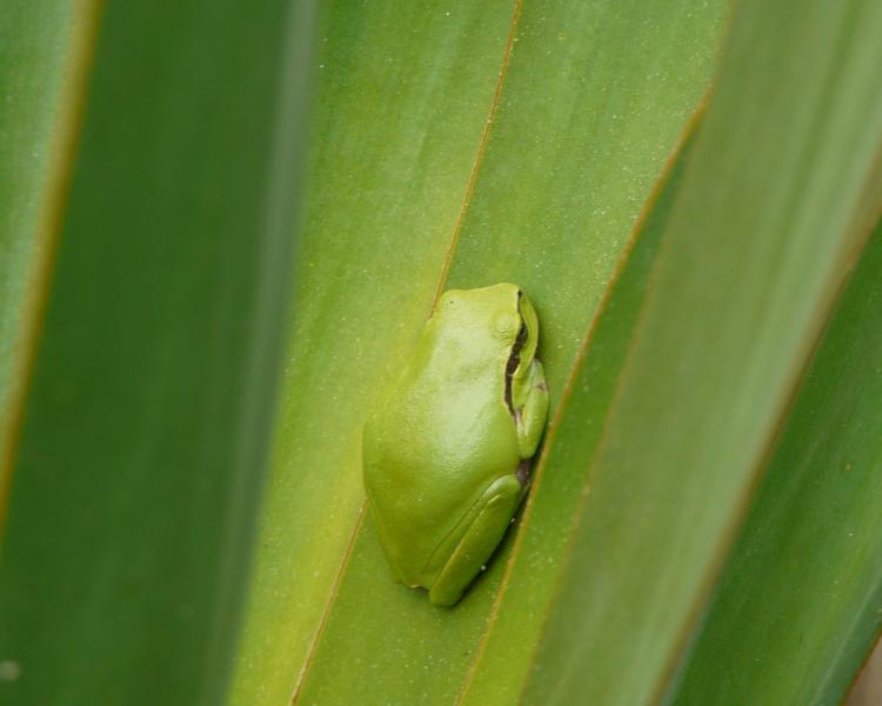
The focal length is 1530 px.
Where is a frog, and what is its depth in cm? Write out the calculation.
Pixel: (456, 440)
Endpoints: (419, 586), (496, 285)
Apparent size = √((496 - 419)² + (586 - 285)²) = 311 px
True size ≈ 3.5 cm
Distance = focal length × true size / apparent size = 1530 × 3.5 / 311 = 17.2 cm
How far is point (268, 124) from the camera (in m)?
0.083
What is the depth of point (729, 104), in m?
0.086
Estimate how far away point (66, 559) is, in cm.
8.4
